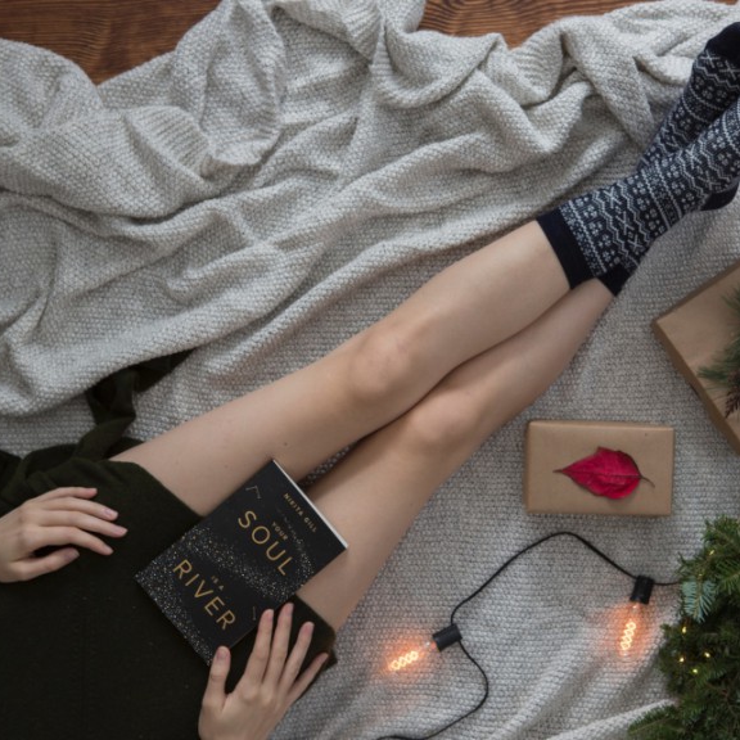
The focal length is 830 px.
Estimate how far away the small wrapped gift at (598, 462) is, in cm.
112.7
